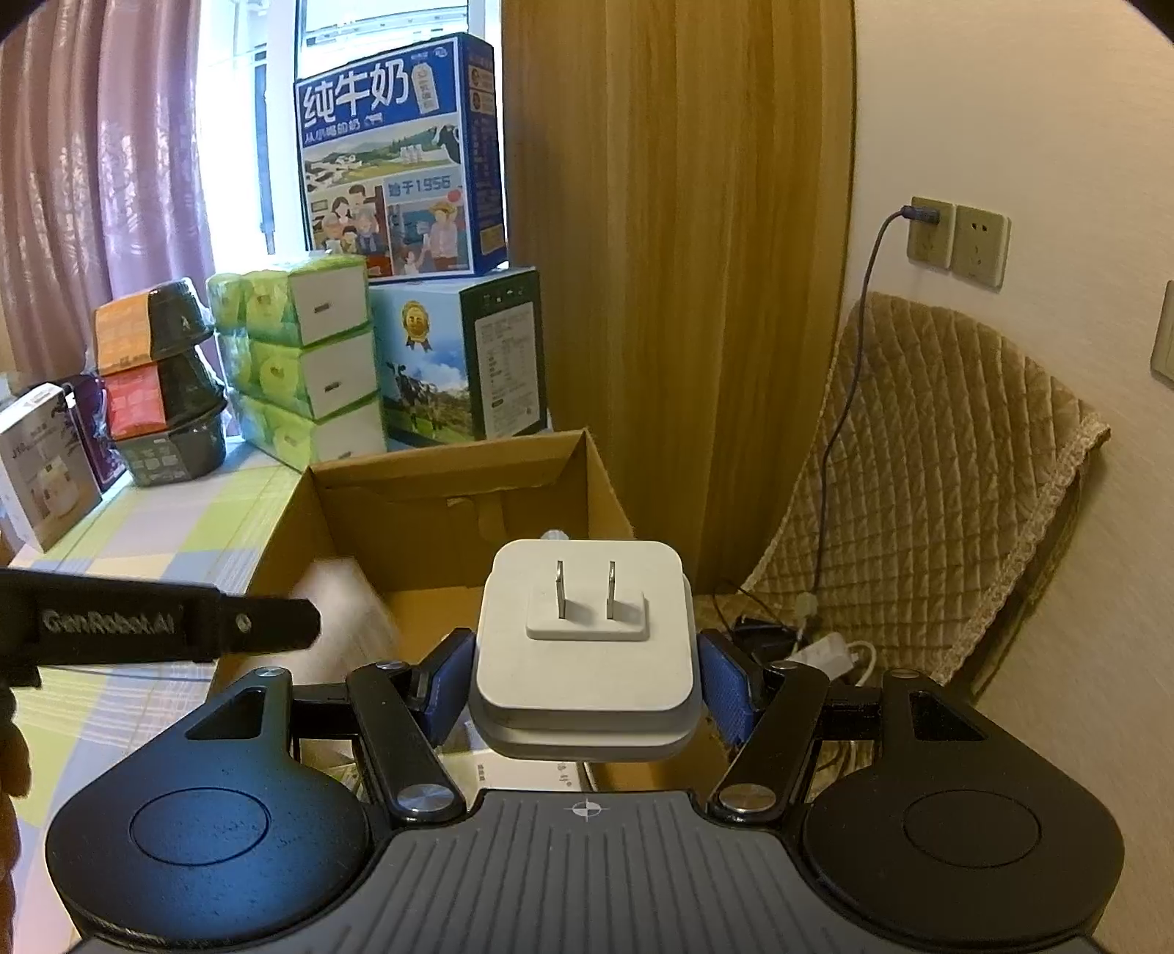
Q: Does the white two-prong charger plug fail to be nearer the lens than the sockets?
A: no
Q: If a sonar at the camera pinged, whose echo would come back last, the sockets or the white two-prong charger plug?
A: the sockets
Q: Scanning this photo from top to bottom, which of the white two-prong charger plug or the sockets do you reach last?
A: the white two-prong charger plug
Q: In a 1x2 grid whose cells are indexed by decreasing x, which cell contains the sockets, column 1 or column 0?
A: column 0
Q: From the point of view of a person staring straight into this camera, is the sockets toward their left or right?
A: left
